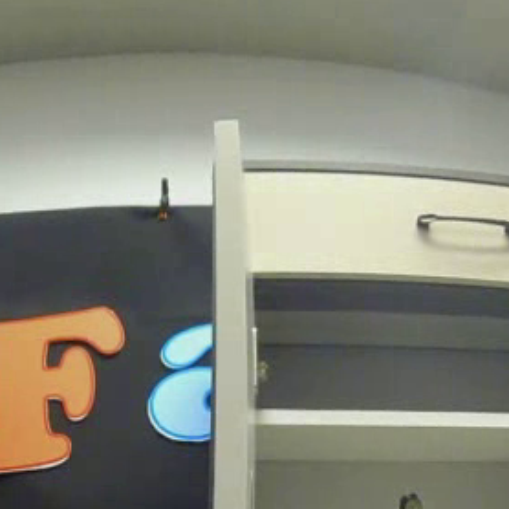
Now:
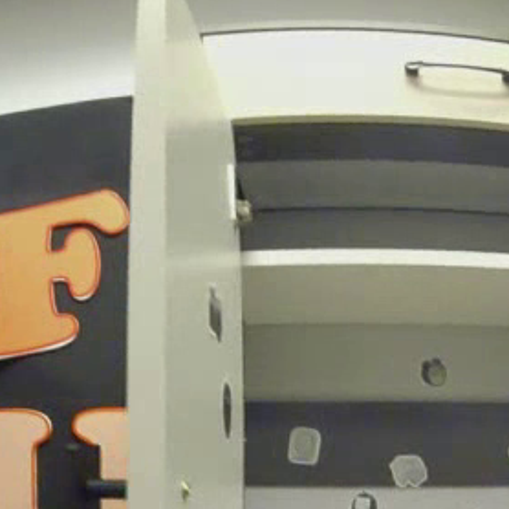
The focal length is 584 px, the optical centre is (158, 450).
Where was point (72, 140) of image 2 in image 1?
[71, 250]
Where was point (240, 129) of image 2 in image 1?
[261, 281]
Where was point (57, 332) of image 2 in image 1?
[50, 451]
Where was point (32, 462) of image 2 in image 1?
out of view
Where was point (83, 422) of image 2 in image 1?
out of view
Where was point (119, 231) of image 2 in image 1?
[114, 348]
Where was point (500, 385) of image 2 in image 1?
out of view
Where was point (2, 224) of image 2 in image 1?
out of view
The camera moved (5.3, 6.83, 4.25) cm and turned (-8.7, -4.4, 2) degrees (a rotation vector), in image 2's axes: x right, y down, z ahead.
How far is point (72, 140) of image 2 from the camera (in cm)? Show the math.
Same point in image 1: (71, 250)
Lens distortion: too large to triangulate
Estimated depth ≈ 92.3 cm
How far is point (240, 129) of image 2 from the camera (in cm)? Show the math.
Same point in image 1: (261, 281)
Lens distortion: too large to triangulate
Estimated depth ≈ 46.3 cm
